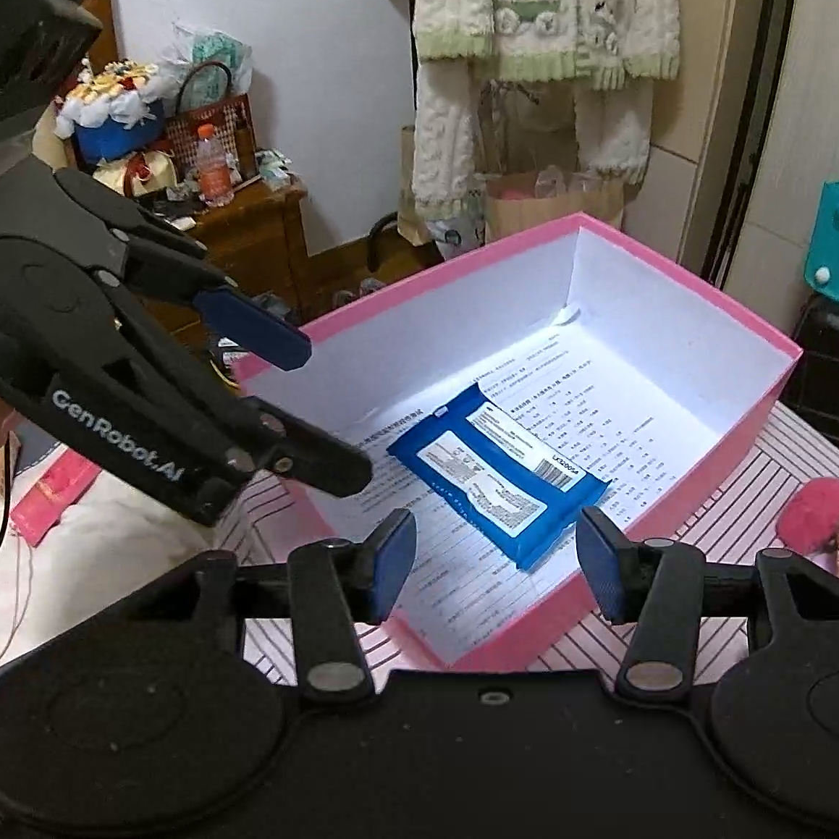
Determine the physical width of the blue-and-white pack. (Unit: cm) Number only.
7.2

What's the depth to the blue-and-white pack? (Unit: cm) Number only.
33.9

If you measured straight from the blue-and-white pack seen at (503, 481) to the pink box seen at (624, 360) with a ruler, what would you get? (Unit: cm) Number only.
16.5

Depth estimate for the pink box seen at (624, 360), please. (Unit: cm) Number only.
43.8

